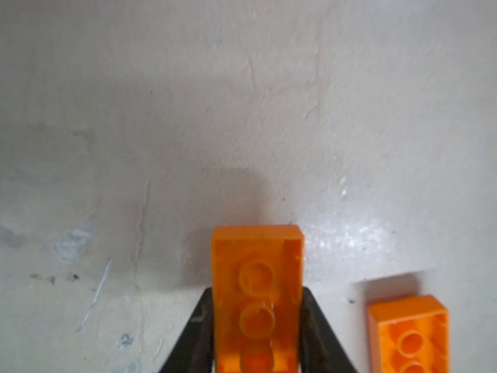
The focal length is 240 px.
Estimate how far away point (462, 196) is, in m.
0.11
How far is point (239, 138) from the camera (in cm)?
10.2
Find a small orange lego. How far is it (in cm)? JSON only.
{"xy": [407, 323], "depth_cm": 11.0}
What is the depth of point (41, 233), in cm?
10.5
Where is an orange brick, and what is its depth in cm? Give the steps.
Location: (258, 255)
Edges: (213, 303), (300, 303)
Size in the image = 300 − 213 = 87 px
True size ≈ 3.0 cm
Depth = focal length × true size ÷ size in the image = 240 × 3.0 ÷ 87 = 8.3 cm
